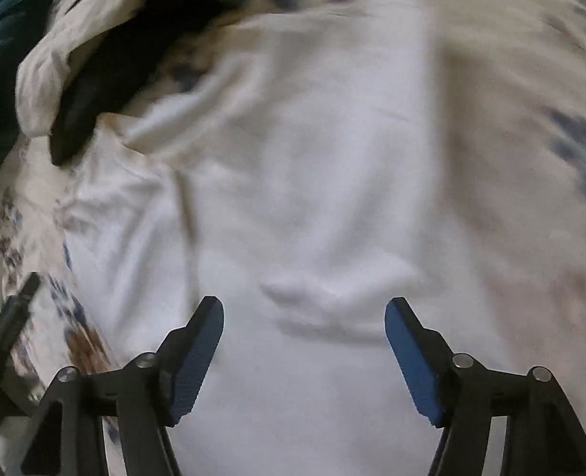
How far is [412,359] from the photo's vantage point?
0.08m

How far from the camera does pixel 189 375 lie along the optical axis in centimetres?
7.6

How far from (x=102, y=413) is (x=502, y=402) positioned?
0.11 metres

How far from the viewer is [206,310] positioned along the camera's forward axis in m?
0.10

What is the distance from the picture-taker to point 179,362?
7.2cm

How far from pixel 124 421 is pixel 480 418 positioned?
0.08 m

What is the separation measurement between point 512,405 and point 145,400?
0.10m

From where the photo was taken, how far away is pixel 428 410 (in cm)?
6.5

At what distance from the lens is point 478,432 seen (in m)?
0.04

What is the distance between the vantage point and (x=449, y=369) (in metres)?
0.07

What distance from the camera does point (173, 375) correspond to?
67 mm

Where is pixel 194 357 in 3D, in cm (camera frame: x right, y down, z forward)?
(-3.0, 3.7, 8.1)

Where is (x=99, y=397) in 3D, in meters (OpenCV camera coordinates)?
(-0.052, 0.044, 0.057)

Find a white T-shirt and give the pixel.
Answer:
(315, 169)
